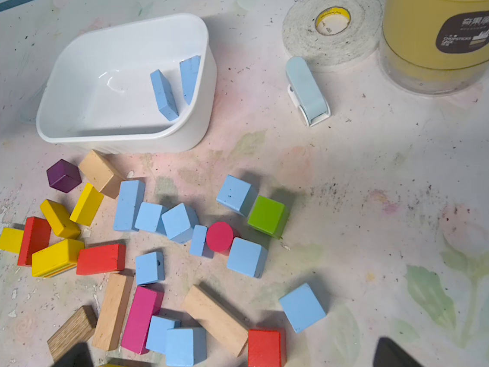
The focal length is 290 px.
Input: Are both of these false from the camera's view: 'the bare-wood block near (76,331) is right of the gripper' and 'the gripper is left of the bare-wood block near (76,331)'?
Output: Yes
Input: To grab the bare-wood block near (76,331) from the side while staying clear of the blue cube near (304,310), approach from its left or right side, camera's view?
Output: Left
